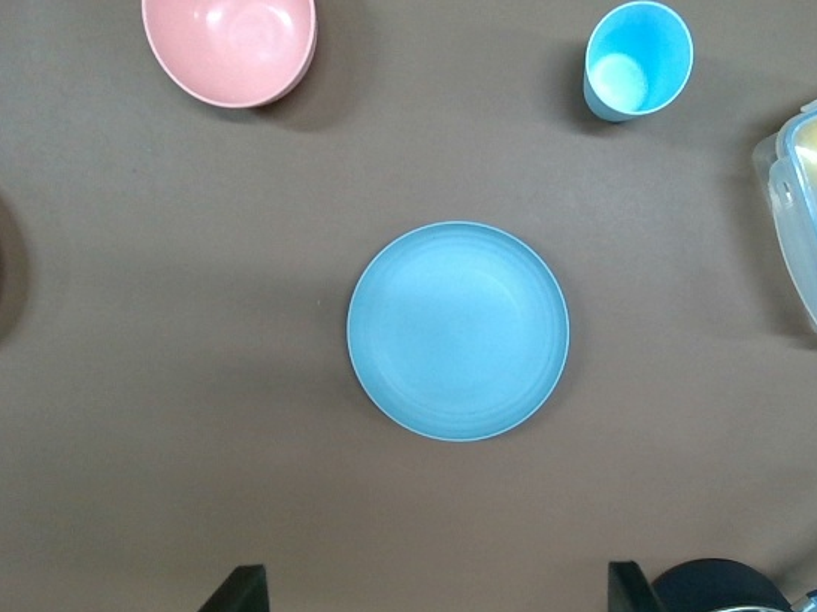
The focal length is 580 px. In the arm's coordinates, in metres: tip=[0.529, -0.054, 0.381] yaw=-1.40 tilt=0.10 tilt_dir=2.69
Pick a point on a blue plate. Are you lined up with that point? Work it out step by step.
Blue plate: at (456, 312)
Where the gripper would land: (486, 345)
Gap right in the image: about -0.027 m
Gap up in the image: about 0.031 m
Image right, in the arm's axes = (cos(yaw), sin(yaw)) = (cos(-1.40), sin(-1.40)) = (0.170, -0.985)
Image up, in the arm's axes = (-sin(yaw), cos(yaw)) = (0.985, 0.170)
Move = gap right * image right + gap up * image up = -0.027 * (0.170, -0.985) + 0.031 * (0.985, 0.170) = (0.026, 0.032) m
New position = tip + move = (0.529, -0.054) + (0.026, 0.032) = (0.555, -0.022) m
Length of the move = sqrt(0.026^2 + 0.032^2) = 0.041 m
Lined up (within 0.02 m)? 0.041 >= 0.02, so no
